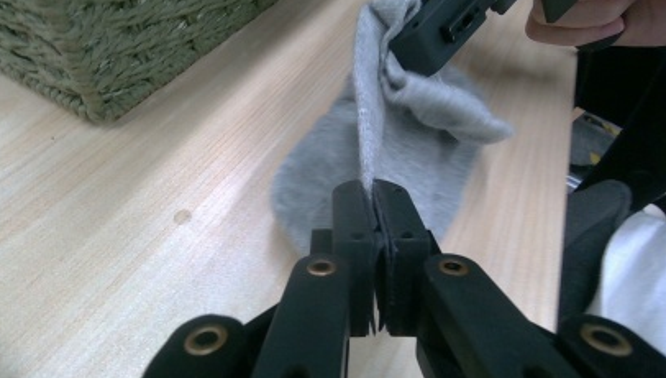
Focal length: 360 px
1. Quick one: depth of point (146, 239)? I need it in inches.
Roughly 5.0 inches from the viewpoint.
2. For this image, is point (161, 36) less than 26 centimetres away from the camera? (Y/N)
Y.
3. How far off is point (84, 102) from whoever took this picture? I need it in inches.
I'd estimate 5.3 inches.
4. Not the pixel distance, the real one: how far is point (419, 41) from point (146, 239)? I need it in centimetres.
About 12.3 centimetres.
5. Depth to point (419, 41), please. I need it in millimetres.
Roughly 134 millimetres from the viewpoint.
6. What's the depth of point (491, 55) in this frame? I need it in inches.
9.9 inches.
